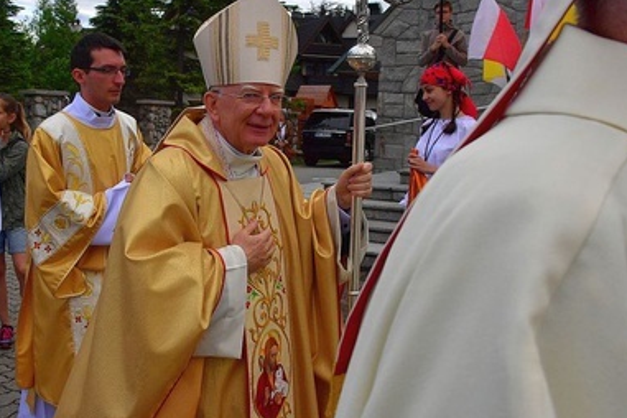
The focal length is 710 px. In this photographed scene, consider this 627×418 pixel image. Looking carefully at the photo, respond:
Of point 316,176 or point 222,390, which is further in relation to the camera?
point 316,176

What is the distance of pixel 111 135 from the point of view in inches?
163

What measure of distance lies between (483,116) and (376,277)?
320 mm

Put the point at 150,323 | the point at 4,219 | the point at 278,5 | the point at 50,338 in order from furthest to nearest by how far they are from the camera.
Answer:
the point at 4,219 > the point at 50,338 > the point at 278,5 > the point at 150,323

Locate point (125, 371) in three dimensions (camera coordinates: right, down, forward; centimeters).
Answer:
(-60, 52, 225)

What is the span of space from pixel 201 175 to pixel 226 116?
0.29 m

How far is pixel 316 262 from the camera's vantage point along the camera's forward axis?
2.99 metres

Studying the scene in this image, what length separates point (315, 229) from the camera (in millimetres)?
3022

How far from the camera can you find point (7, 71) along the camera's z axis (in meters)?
28.1

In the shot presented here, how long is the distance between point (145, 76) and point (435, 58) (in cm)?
2414

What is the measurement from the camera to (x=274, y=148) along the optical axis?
129 inches

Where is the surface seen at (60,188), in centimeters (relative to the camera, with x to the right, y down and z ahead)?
(-138, -11, 377)

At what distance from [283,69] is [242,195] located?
0.58 meters

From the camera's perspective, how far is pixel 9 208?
19.3 feet

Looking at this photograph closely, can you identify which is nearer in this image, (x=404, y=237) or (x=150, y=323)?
(x=404, y=237)

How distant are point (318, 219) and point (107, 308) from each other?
1043 mm

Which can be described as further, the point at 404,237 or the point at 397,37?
the point at 397,37

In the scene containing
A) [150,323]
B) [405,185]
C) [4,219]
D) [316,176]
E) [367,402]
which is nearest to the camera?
[367,402]

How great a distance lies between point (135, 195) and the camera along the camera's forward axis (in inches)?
96.4

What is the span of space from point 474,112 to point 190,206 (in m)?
4.61

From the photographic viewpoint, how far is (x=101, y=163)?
4024 millimetres

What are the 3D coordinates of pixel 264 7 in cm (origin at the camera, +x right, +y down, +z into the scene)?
(-21, -83, 293)

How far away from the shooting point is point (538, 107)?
880 millimetres
